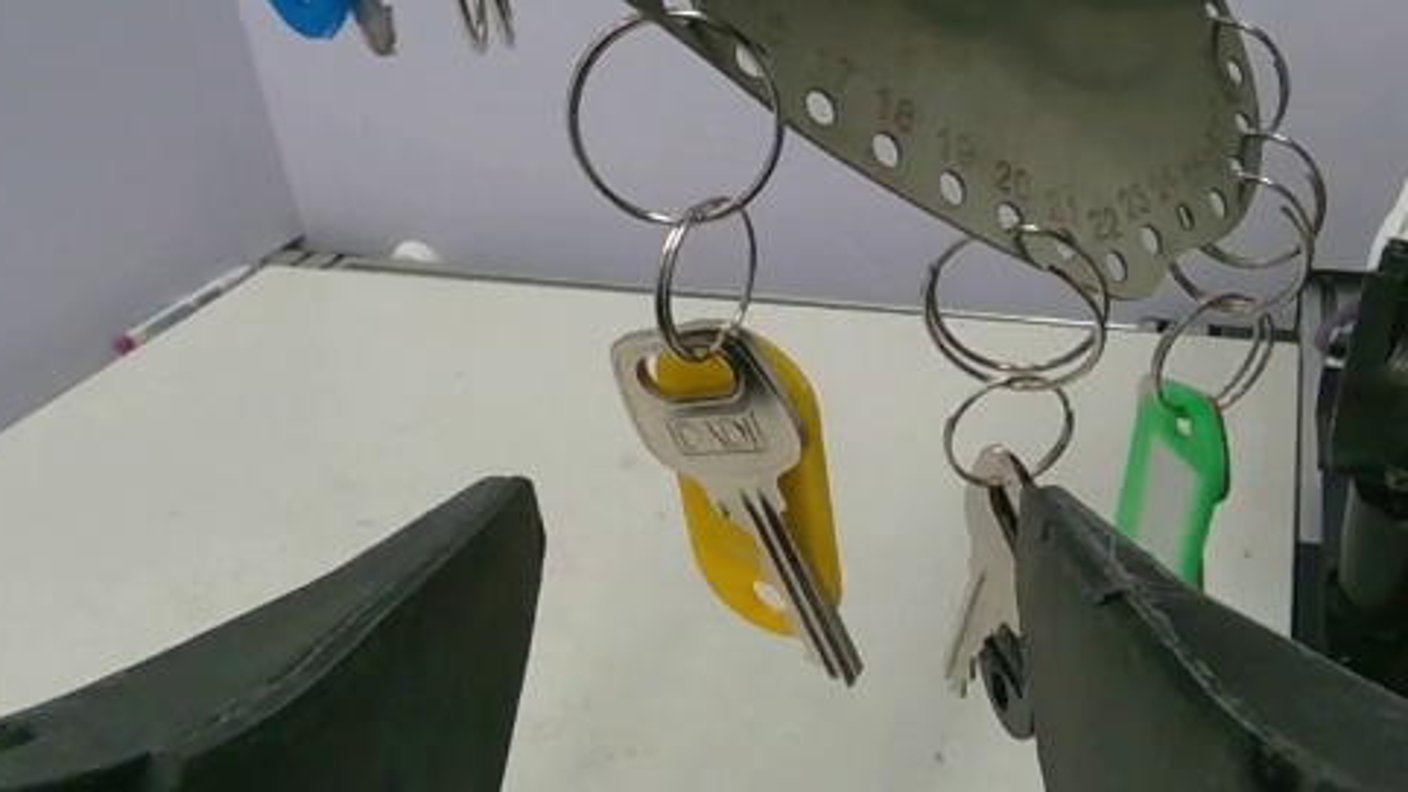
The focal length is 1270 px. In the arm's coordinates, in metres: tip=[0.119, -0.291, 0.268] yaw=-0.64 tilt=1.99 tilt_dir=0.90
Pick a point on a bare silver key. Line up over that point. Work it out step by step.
Bare silver key: at (725, 436)
Where the gripper would land: (773, 506)
Gap right in the picture ~ -0.005 m
Gap up in the picture ~ 0.001 m
Picture right, in the arm's axes = (cos(yaw), sin(yaw)) = (cos(-0.64), sin(-0.64)) = (0.802, -0.597)
Picture up, in the arm's axes = (-sin(yaw), cos(yaw)) = (0.597, 0.802)
Move = gap right * picture right + gap up * picture up = -0.005 * (0.802, -0.597) + 0.001 * (0.597, 0.802) = (-0.003, 0.004) m
New position = tip + move = (0.119, -0.291) + (-0.003, 0.004) = (0.116, -0.287) m
Distance to move = sqrt((-0.003)**2 + 0.004**2) = 0.005 m
Lined up already (within 0.02 m)? 0.005 < 0.02, so yes
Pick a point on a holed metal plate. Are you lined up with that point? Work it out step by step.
Holed metal plate: at (1009, 62)
Where the gripper would land: (773, 506)
Gap right in the picture ~ 0.031 m
Gap up in the picture ~ 0.027 m
Picture right, in the arm's axes = (cos(yaw), sin(yaw)) = (cos(-0.64), sin(-0.64)) = (0.802, -0.597)
Picture up, in the arm's axes = (-sin(yaw), cos(yaw)) = (0.597, 0.802)
Move = gap right * picture right + gap up * picture up = 0.031 * (0.802, -0.597) + 0.027 * (0.597, 0.802) = (0.041, 0.003) m
New position = tip + move = (0.119, -0.291) + (0.041, 0.003) = (0.160, -0.288) m
Distance to move = sqrt(0.041**2 + 0.003**2) = 0.041 m
Lined up (within 0.02 m)? 0.041 >= 0.02, so no
